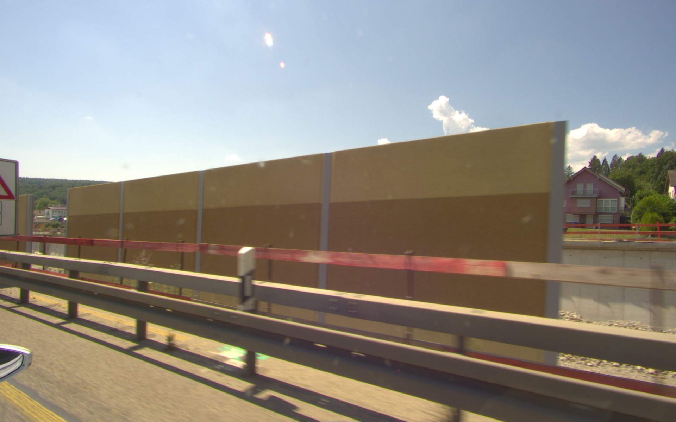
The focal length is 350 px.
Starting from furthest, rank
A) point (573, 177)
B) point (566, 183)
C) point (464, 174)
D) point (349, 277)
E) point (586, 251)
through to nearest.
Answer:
point (573, 177) > point (586, 251) > point (349, 277) > point (464, 174) > point (566, 183)

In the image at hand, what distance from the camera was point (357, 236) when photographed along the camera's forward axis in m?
8.29

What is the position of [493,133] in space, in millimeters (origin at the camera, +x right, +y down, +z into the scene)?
(3026, -1583, 6741)

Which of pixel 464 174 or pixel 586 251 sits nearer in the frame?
pixel 464 174

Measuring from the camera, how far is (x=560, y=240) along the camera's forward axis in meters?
6.11

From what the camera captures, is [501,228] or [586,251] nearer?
[501,228]

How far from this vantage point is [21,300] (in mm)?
6525

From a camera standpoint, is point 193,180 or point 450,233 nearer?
point 450,233

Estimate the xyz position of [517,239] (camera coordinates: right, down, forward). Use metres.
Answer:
(3.36, 0.39, 6.49)

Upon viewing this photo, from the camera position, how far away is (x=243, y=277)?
10.3 metres

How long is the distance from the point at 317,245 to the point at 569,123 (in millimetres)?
5884

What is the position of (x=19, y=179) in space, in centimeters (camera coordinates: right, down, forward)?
(-889, -103, 964)

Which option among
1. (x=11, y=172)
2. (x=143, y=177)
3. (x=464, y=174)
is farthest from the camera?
(x=143, y=177)

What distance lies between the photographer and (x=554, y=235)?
618cm

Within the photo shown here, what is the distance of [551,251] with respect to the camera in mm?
6197

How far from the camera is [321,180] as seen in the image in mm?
8929

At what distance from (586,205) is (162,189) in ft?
228

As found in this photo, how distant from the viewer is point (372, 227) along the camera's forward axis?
808cm

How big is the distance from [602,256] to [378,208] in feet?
73.8

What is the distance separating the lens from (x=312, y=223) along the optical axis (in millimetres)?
8987

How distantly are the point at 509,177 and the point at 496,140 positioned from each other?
746mm

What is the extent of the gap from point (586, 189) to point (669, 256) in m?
47.6

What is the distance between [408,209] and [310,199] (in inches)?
107
